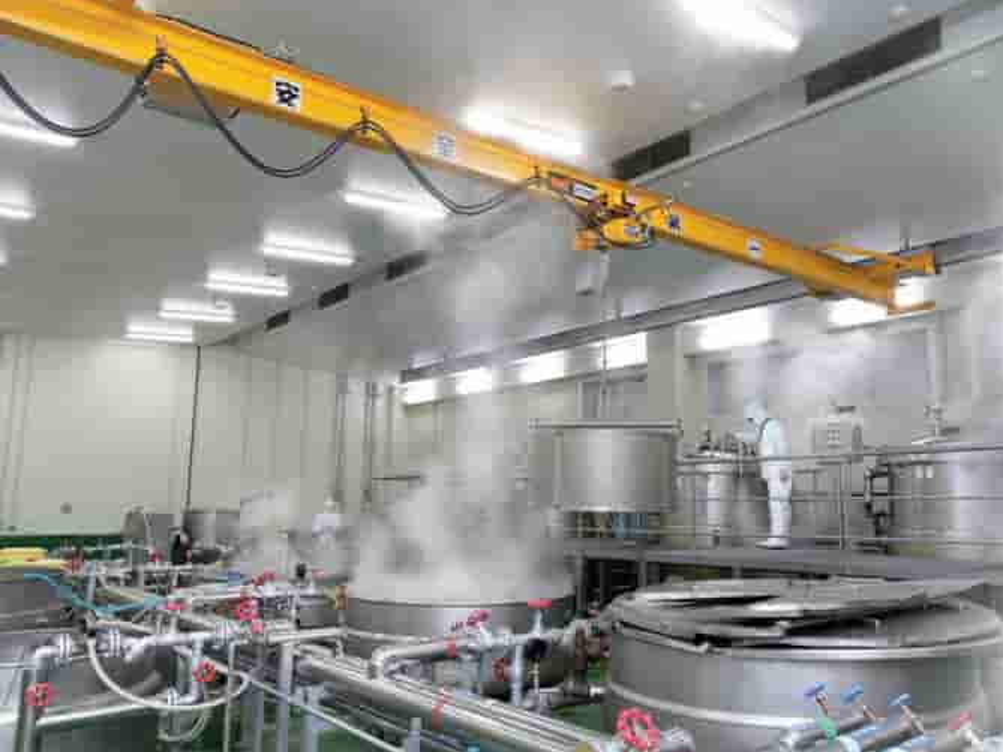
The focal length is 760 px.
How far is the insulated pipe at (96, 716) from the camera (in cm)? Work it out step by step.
Edge pixels: (36, 724), (149, 707)
Physical size ~ 36.3 cm
Size in the image = sqrt((149 - 36)**2 + (724 - 707)**2) = 114 px
Depth = focal length * physical size / size in the image = 760 * 36.3 / 114 = 242.0 cm
